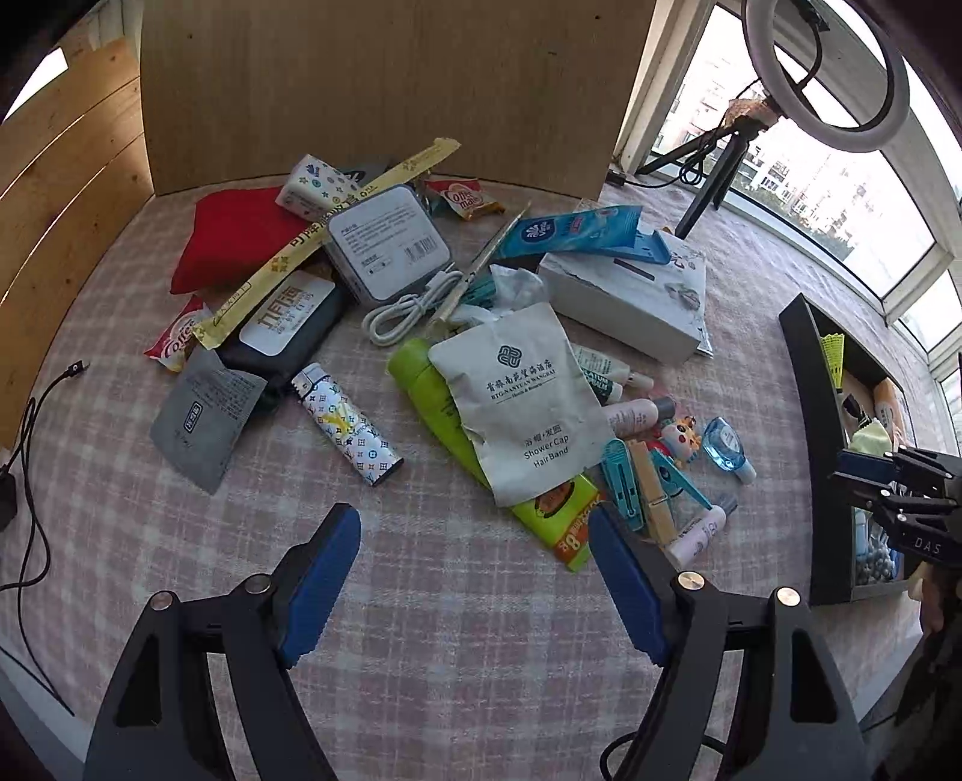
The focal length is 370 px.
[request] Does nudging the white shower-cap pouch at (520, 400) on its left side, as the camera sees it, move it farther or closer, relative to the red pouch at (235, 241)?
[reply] Farther.
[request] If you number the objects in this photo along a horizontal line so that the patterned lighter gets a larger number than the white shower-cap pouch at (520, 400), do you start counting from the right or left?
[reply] Right.
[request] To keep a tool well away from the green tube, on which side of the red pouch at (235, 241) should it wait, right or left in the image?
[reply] Left.
